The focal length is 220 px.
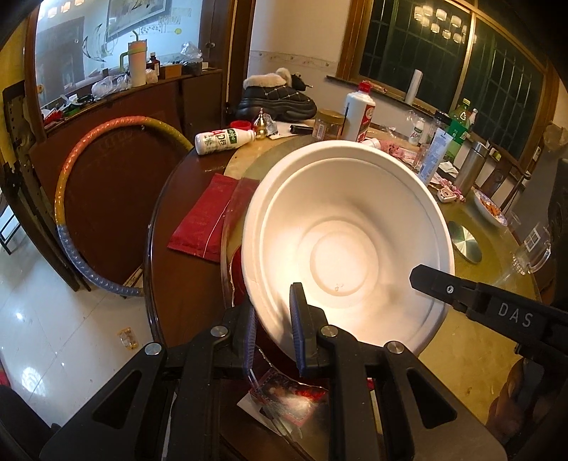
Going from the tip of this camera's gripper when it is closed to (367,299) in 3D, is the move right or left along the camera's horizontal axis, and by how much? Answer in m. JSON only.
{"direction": "right", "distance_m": 0.073}

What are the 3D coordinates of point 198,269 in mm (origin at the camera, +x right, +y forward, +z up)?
(-96, 268, -48)

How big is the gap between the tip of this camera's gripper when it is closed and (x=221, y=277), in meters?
0.142

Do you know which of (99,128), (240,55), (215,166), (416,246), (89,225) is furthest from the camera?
(240,55)

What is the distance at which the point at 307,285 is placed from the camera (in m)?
0.150

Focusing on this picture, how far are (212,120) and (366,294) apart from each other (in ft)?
5.214

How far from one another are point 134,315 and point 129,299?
0.322ft

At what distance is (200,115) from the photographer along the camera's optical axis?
125.5cm

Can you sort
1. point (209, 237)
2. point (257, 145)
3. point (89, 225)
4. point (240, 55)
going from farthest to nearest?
point (240, 55)
point (89, 225)
point (257, 145)
point (209, 237)

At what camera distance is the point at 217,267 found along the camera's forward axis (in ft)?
0.897

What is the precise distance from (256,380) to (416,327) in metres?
0.141

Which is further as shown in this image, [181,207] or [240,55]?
[240,55]

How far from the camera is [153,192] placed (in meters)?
1.082

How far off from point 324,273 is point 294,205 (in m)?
0.056

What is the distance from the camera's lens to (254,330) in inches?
3.48

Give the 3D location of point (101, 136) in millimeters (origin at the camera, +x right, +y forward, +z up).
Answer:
(-756, 672, 424)

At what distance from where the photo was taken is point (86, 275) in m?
0.636

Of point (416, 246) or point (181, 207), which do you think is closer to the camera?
point (416, 246)

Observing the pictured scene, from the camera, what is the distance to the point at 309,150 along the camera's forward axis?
127 millimetres

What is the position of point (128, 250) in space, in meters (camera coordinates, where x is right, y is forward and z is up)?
(-0.792, 1.010, -0.096)

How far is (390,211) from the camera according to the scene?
15.6 cm

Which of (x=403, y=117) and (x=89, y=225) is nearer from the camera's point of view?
(x=89, y=225)

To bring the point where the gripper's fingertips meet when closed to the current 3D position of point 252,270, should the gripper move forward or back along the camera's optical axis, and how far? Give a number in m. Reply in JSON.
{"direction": "back", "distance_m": 0.026}

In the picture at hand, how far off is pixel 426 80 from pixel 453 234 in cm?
166.6

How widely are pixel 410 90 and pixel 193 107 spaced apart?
1.545 metres

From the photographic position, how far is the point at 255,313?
3.87 inches

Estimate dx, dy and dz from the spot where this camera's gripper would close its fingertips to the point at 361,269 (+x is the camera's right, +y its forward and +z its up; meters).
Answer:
(0.069, 0.031, 0.006)
